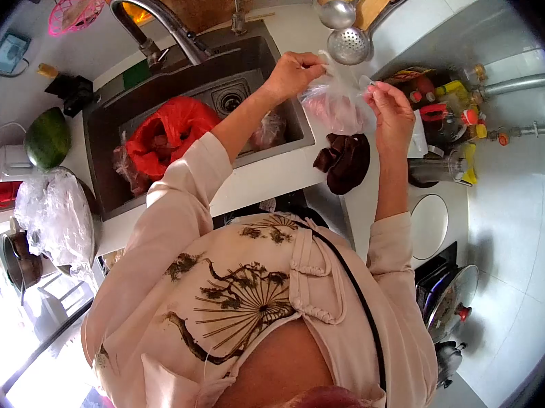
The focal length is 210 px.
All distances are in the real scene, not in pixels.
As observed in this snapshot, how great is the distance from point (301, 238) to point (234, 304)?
136 mm

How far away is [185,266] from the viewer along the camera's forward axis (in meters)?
0.194

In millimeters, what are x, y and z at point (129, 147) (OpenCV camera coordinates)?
(-439, -178, 516)

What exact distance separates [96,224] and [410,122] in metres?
0.804

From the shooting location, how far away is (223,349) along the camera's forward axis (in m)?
0.132

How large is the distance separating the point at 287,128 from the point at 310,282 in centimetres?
53.9

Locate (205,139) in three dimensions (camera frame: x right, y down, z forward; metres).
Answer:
(-0.100, -0.097, 0.292)

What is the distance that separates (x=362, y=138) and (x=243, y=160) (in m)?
0.312

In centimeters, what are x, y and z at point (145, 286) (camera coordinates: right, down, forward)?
(-11.1, 7.2, 14.8)

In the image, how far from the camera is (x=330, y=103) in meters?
0.380

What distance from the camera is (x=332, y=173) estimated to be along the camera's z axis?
49.8 cm

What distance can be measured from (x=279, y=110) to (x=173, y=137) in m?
0.336

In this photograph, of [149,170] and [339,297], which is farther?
[149,170]

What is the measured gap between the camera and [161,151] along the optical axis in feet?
2.209

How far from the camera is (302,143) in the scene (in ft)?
1.720

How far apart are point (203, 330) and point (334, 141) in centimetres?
50.4

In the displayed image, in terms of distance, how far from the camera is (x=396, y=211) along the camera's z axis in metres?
0.311

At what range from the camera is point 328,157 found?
516mm

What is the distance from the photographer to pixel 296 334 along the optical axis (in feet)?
0.534
